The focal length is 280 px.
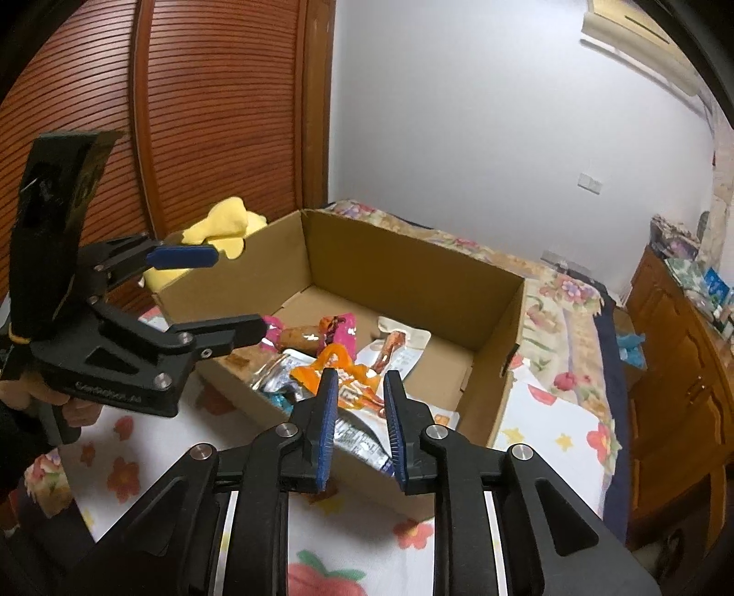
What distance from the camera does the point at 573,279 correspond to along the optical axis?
1.045 meters

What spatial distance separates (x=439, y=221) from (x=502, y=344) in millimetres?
1950

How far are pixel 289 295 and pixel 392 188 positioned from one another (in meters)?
1.894

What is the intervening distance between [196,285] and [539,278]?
4.030ft

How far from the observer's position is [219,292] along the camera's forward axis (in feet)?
0.980

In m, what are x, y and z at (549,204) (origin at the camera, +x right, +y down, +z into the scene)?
(1.265, -0.668, 1.487)

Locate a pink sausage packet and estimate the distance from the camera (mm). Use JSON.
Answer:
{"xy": [317, 335], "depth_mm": 323}

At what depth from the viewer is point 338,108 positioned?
6.045ft

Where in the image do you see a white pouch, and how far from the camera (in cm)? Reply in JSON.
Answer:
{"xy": [399, 349], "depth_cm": 32.2}

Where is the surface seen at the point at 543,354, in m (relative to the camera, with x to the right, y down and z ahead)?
(0.561, 0.153, 0.719)

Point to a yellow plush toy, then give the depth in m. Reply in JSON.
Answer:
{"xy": [220, 229], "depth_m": 0.671}

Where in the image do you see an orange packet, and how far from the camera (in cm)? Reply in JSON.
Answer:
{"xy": [349, 372], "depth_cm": 28.3}

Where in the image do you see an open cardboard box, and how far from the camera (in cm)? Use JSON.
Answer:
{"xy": [413, 271], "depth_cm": 33.4}

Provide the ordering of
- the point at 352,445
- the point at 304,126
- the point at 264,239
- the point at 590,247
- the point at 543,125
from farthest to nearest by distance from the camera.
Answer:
1. the point at 590,247
2. the point at 543,125
3. the point at 304,126
4. the point at 264,239
5. the point at 352,445

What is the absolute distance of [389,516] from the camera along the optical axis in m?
0.194

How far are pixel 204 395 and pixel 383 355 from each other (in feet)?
0.705

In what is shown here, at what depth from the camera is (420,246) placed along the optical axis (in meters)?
0.313

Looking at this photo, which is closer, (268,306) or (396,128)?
(268,306)

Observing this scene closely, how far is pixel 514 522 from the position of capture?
0.046 m

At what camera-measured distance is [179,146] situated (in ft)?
2.132

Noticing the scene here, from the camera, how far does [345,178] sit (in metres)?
2.188

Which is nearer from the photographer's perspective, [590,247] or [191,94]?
[191,94]
